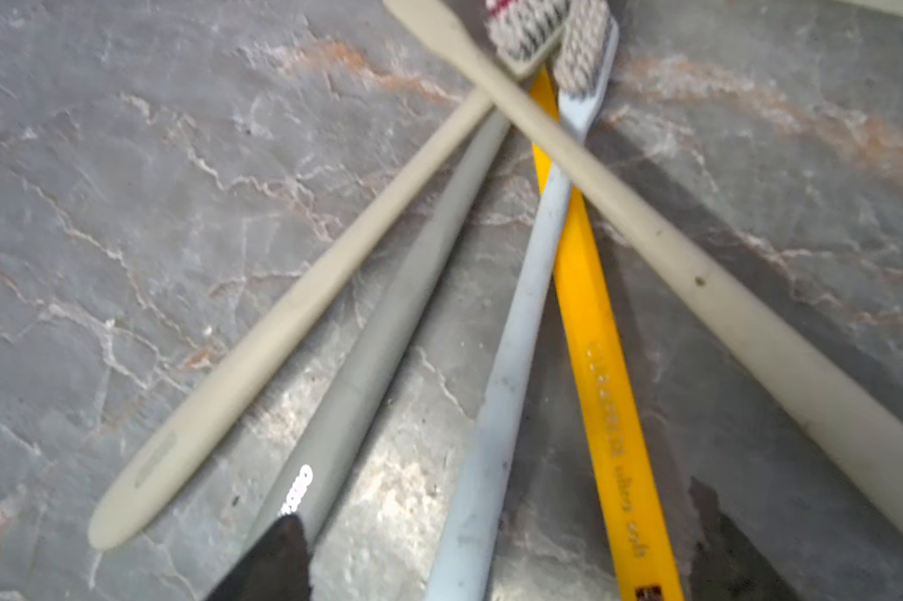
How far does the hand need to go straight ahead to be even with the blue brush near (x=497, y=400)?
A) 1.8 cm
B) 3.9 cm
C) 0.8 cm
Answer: B
